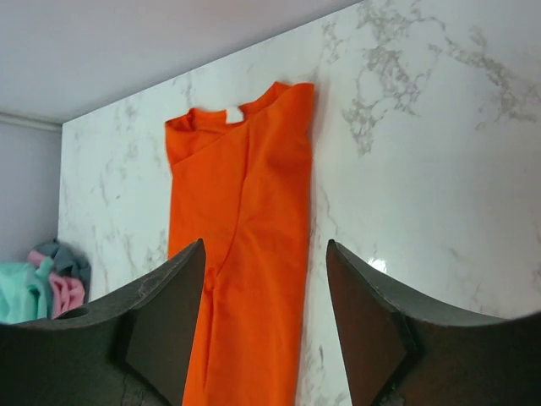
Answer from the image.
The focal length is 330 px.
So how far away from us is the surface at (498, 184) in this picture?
22.1 centimetres
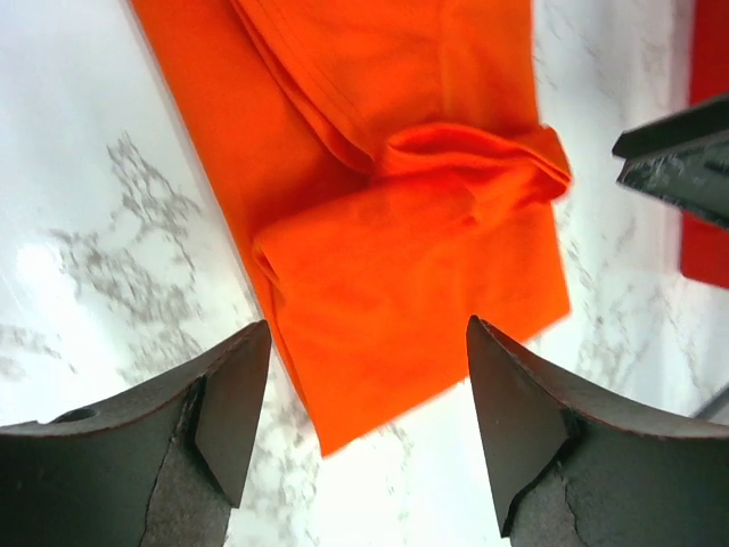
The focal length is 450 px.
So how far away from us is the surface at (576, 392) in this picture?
8.6 centimetres
